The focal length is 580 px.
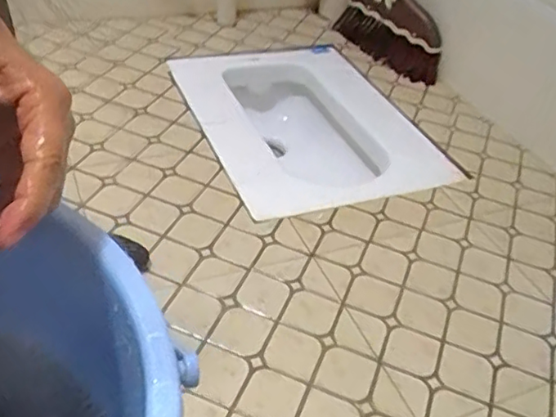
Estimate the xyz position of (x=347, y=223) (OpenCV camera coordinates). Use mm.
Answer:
(111, 24, 930)

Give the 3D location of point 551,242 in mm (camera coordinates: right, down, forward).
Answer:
(440, 55, 930)

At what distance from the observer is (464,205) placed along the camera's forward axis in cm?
100.6

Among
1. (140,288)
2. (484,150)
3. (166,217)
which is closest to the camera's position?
(140,288)

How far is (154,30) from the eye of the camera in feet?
4.337

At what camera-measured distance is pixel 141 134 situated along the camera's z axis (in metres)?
1.056

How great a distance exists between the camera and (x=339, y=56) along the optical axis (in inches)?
51.77

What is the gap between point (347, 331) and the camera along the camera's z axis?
77.7cm

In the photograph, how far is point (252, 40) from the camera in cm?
138.2

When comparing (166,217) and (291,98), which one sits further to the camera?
(291,98)

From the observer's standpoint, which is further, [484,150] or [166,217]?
[484,150]

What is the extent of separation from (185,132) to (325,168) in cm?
37.3

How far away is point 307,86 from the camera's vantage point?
4.279 ft

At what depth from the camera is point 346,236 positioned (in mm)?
904

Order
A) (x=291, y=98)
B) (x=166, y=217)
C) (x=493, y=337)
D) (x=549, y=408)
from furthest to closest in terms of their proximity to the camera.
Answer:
1. (x=291, y=98)
2. (x=166, y=217)
3. (x=493, y=337)
4. (x=549, y=408)

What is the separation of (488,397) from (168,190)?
564mm

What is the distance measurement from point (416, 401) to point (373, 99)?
27.15 inches

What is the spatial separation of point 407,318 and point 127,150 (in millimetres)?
556

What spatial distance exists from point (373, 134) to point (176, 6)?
597 millimetres

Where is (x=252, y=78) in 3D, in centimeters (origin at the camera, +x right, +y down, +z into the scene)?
(-6.5, -32.7, 144.9)

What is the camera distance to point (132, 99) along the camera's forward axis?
112.6 centimetres

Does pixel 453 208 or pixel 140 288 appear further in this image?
pixel 453 208

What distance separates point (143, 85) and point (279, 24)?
0.424 meters
